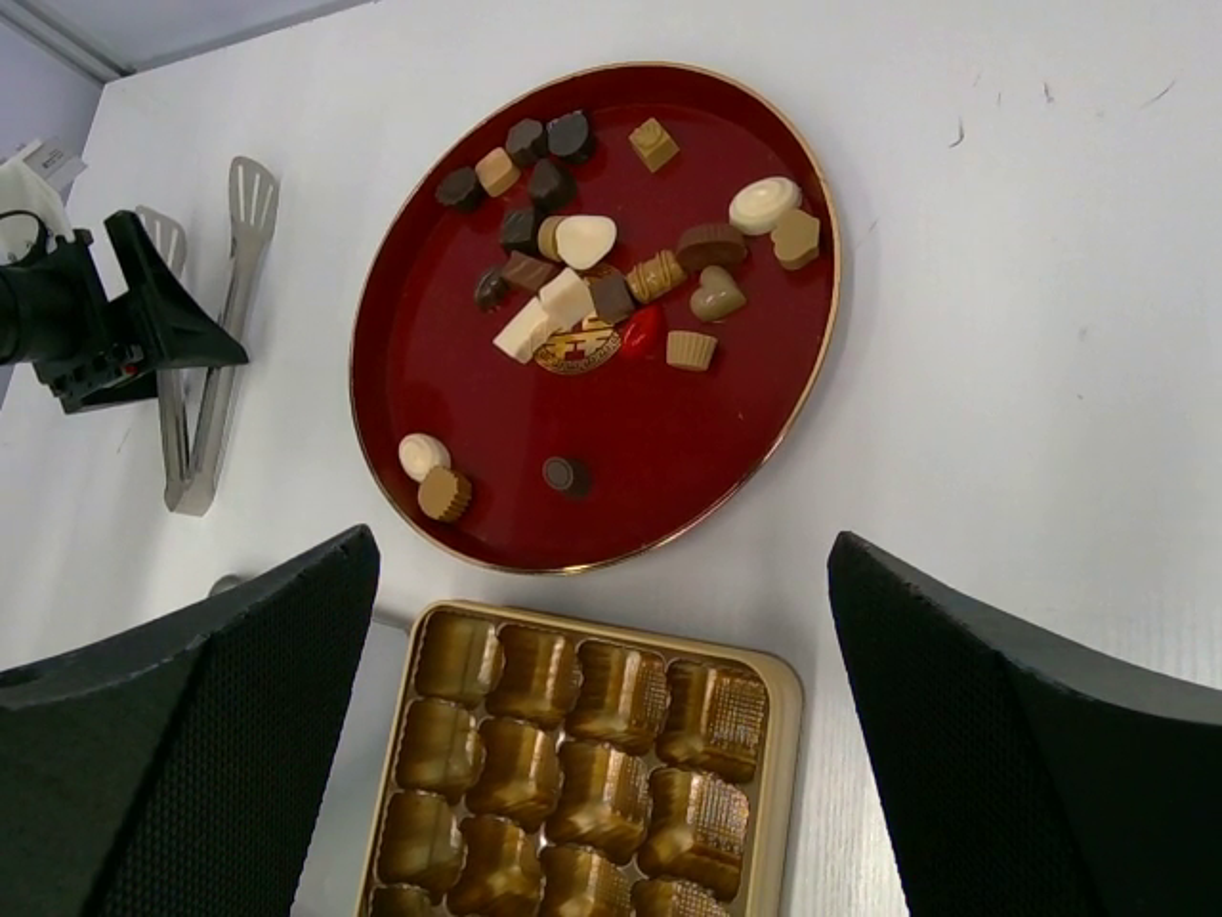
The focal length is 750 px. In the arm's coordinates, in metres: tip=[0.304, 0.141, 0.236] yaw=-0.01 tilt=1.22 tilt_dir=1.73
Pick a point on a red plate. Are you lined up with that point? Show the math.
Red plate: at (669, 440)
Where the gripper would land if lowered straight down: (817, 631)
Gap right in the image: about -0.067 m
Gap up in the image: about 0.099 m
Image right, in the arm's axes = (cos(yaw), sin(yaw)) = (cos(-0.01), sin(-0.01)) = (1.000, -0.010)
Image up, in the arm's axes = (-sin(yaw), cos(yaw)) = (0.010, 1.000)
Move = gap right * image right + gap up * image up = -0.067 * (1.000, -0.010) + 0.099 * (0.010, 1.000) = (-0.066, 0.100) m
Goal = tip + move = (0.304, 0.141) + (-0.066, 0.100) = (0.238, 0.241) m
Length of the move = sqrt((-0.066)^2 + 0.100^2) = 0.120 m
Lined up (within 0.02 m)? 0.120 >= 0.02, so no
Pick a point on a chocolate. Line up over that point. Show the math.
Chocolate: at (569, 134)
Where the gripper would land if lowered straight down: (817, 631)
Gap right in the image: about -0.119 m
Gap up in the image: about 0.297 m
Image right, in the arm's axes = (cos(yaw), sin(yaw)) = (cos(-0.01), sin(-0.01)) = (1.000, -0.010)
Image up, in the arm's axes = (-sin(yaw), cos(yaw)) = (0.010, 1.000)
Move = gap right * image right + gap up * image up = -0.119 * (1.000, -0.010) + 0.297 * (0.010, 1.000) = (-0.116, 0.298) m
Goal = tip + move = (0.304, 0.141) + (-0.116, 0.298) = (0.188, 0.439) m
Length of the move = sqrt((-0.116)^2 + 0.298^2) = 0.320 m
Lined up before moving (within 0.02 m)? 0.320 >= 0.02, so no
